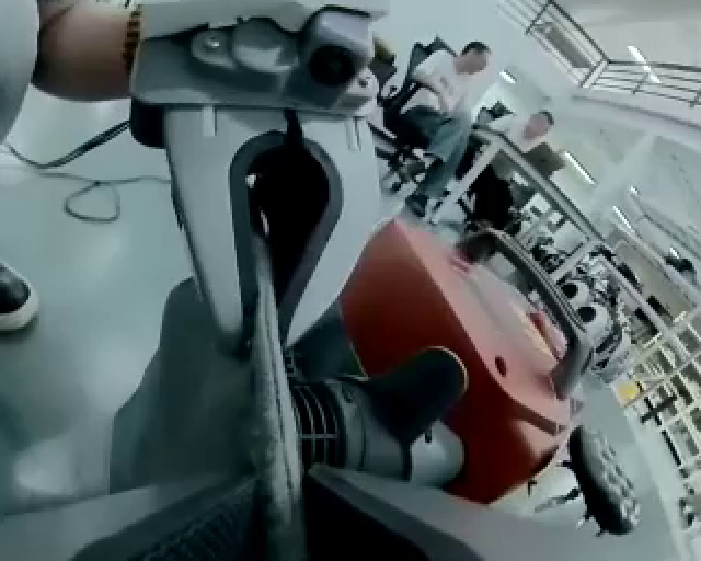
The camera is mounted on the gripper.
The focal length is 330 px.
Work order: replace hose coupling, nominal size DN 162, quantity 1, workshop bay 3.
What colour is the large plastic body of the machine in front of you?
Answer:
Red, or orange-red.
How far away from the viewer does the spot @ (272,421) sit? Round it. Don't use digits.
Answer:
ten centimetres
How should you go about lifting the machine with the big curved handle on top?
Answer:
Grip it firmly by the curved handle and lift it slowly, keeping it level.
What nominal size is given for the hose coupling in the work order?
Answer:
DN 162
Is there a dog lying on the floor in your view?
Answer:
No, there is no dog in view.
